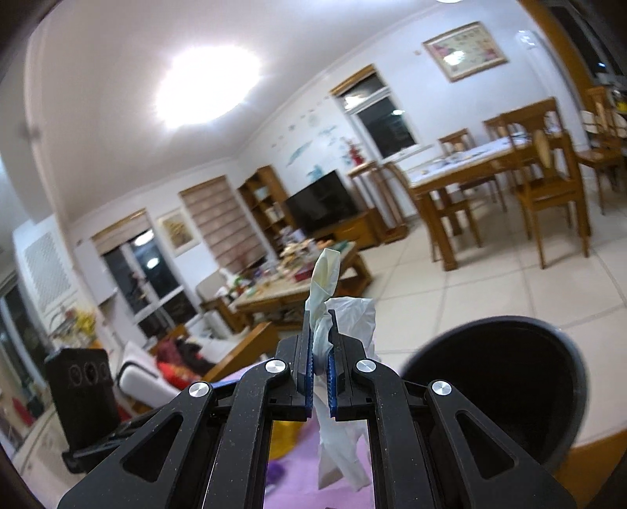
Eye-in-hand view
1. Point to the glowing ceiling lamp.
column 208, row 85
2. Where in the image do you see the cluttered coffee table, and how far from the camera (in centimetres)?
column 298, row 286, 223 cm
